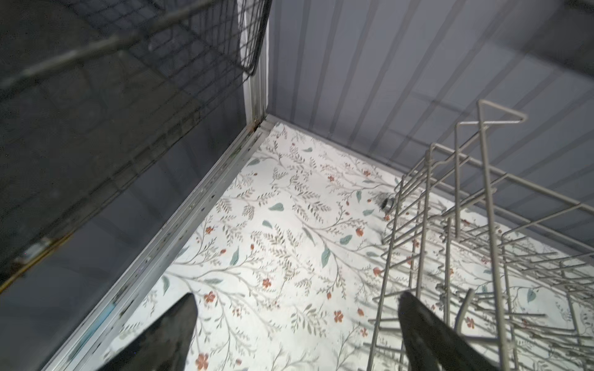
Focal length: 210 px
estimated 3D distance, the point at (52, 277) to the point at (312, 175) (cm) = 43
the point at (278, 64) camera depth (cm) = 48
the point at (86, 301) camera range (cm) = 32
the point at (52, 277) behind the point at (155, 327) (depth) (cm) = 19
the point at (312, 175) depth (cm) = 48
